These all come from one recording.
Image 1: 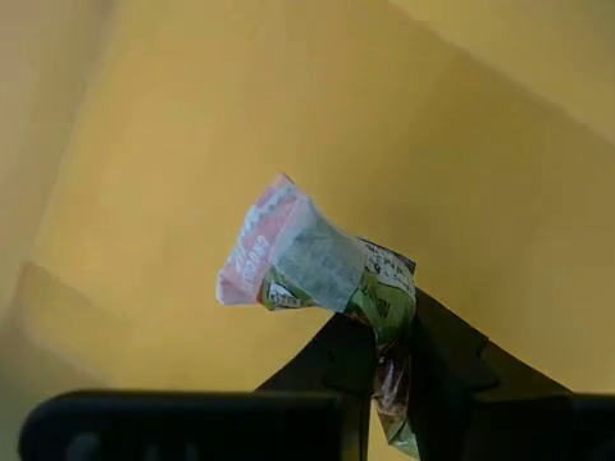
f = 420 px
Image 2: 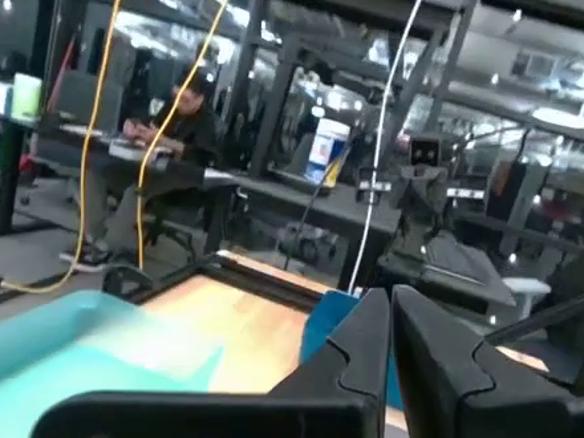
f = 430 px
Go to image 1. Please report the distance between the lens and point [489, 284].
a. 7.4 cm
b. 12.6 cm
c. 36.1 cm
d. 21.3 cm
b
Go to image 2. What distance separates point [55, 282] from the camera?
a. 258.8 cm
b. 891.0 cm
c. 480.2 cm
a
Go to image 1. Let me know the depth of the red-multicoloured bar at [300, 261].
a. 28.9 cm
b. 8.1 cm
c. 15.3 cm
b
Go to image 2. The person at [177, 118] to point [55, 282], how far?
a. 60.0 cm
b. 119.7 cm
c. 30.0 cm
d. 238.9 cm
b
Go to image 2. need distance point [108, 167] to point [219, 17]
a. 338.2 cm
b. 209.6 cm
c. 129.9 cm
b
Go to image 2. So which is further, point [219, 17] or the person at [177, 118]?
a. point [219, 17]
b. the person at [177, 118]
a
